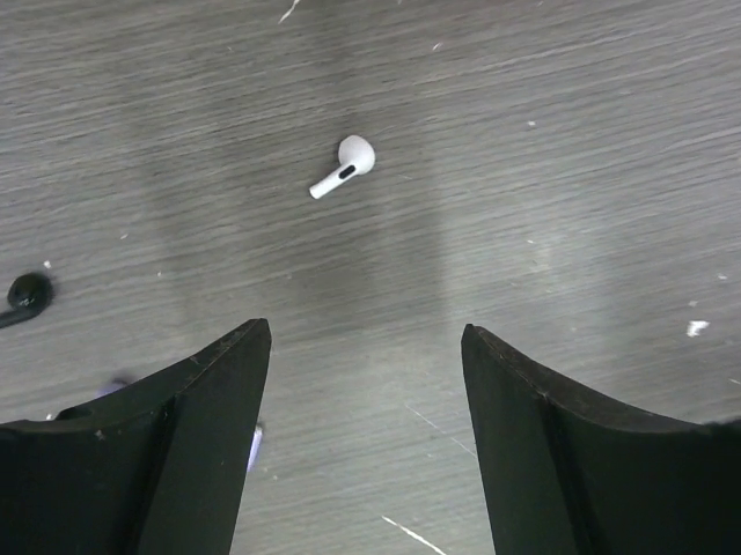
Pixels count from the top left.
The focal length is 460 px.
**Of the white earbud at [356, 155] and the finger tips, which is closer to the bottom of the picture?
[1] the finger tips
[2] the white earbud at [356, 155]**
[1]

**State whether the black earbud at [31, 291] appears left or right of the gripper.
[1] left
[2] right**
[1]

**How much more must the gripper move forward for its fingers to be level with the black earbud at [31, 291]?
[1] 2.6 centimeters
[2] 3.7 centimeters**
[2]

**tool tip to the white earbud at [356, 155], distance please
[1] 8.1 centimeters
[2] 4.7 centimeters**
[1]

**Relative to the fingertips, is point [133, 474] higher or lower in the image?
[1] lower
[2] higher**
[1]

